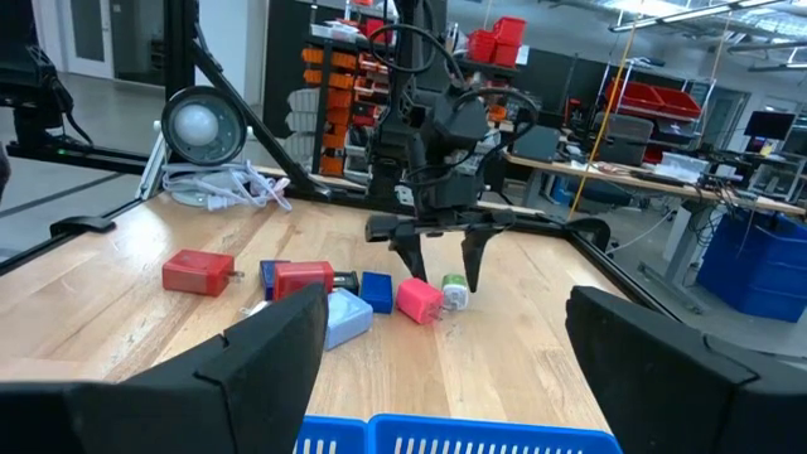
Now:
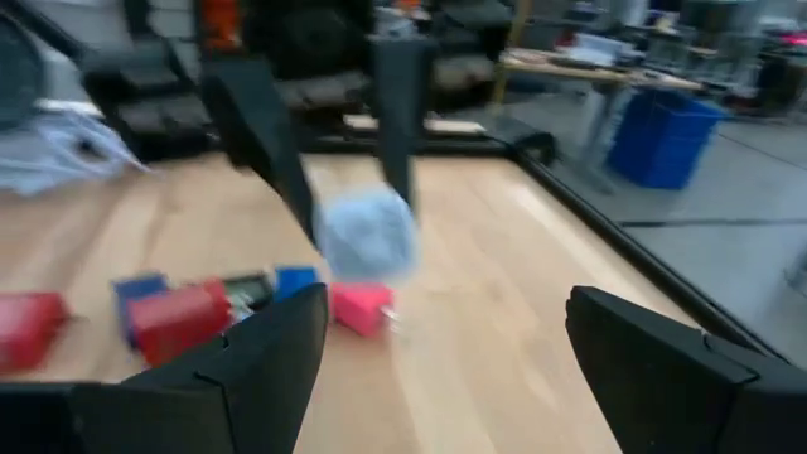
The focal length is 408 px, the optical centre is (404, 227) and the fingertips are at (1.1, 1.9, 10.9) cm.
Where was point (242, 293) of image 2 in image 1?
[338, 280]
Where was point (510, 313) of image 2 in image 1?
[535, 335]
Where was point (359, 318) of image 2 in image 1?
[416, 308]
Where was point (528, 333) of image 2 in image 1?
[548, 350]
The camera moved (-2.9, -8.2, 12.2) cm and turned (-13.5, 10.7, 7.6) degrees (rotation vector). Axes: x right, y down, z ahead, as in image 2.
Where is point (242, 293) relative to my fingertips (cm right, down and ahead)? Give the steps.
Match in image 1: (338, 280)
Lens distortion: small
Without the rotation = (338, 280) rotated by (13.5, -10.7, -7.6) degrees = (258, 198)
Disparity in y = 198 - 293 = -95 px
Pixels from centre = 198 - 227 = -29 px
Depth = (focal length * move down - pixels from centre * move ahead) / disparity = (408 * (-8.2) - (-29) * 12.2) / (-95) = (-3345.6 - (-353.8)) / (-95) = -2991.8 / (-95) = 31.5 cm
Right of the camera = (x - centre x) * depth / focal length = (242 - 404) * 31.5 / 408 = -12.5 cm
Down from the camera = (y - centre y) * depth / focal length = (293 - 227) * 31.5 / 408 = 5.1 cm
From the fingertips = (right, down, depth) - fingertips = (-12.5, 5.1, 31.5) - (1.1, 1.9, 10.9) = (-13.6, 3.2, 20.6) cm
Between the fingers? no
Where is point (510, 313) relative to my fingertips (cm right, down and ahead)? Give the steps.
Match in image 1: (535, 335)
Lens distortion: small
Without the rotation = (535, 335) rotated by (13.5, -10.7, -7.6) degrees = (458, 222)
Disparity in y = 222 - 313 = -91 px
Pixels from centre = 222 - 227 = -5 px
Depth = (focal length * move down - pixels from centre * move ahead) / disparity = (408 * (-8.2) - (-5) * 12.2) / (-91) = (-3345.6 - (-61)) / (-91) = -3284.6 / (-91) = 36.1 cm
Right of the camera = (x - centre x) * depth / focal length = (510 - 404) * 36.1 / 408 = 9.4 cm
Down from the camera = (y - centre y) * depth / focal length = (313 - 227) * 36.1 / 408 = 7.6 cm
From the fingertips = (right, down, depth) - fingertips = (9.4, 7.6, 36.1) - (1.1, 1.9, 10.9) = (8.3, 5.7, 25.2) cm
Between the fingers? no
